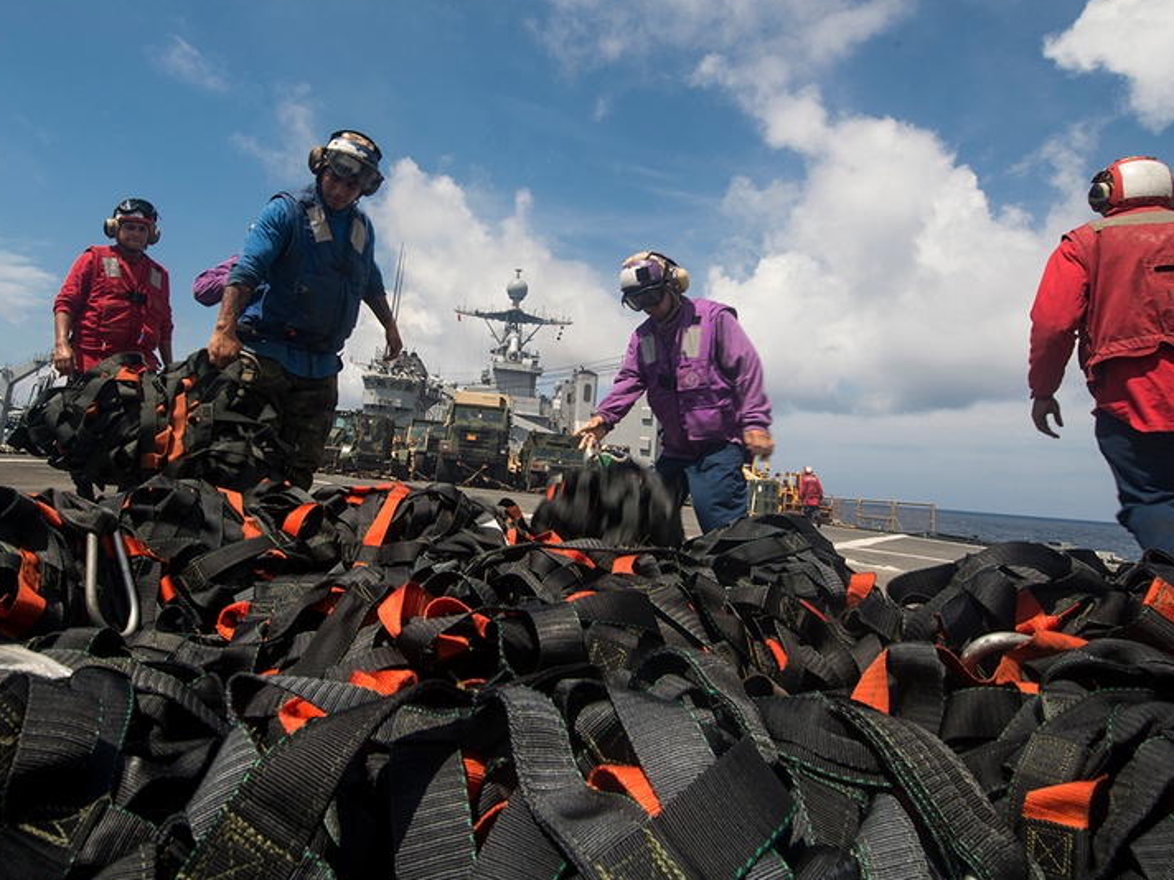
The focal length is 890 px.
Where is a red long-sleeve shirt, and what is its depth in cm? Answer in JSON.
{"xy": [1171, 365], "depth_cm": 255.2}
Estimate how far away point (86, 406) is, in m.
2.935
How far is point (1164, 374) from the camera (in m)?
2.552
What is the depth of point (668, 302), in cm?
376.5
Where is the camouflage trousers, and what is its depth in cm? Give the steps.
Pixel: (297, 416)
Opposite edges: (272, 360), (312, 486)
Size in the image = √((312 − 272)² + (486 − 360)²) = 132 px
Real size ≈ 50.8 cm
Distance from the camera = focal length × real size ÷ size in the image = 890 × 50.8 ÷ 132 = 342.5 cm
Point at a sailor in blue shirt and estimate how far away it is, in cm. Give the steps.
Pixel: (305, 295)
Opposite edges: (286, 477), (342, 131)
Size in the image = √((342 − 286)² + (477 − 131)²) = 351 px
Real size ≈ 132.5 cm
Distance from the camera = focal length × real size ÷ size in the image = 890 × 132.5 ÷ 351 = 336.0 cm
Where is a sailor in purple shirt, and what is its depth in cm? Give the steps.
Pixel: (690, 388)
Opposite edges: (647, 252), (729, 519)
Size in the image = √((729 − 647)² + (519 − 252)²) = 279 px
Real size ≈ 115.0 cm
Distance from the camera = focal length × real size ÷ size in the image = 890 × 115.0 ÷ 279 = 366.8 cm
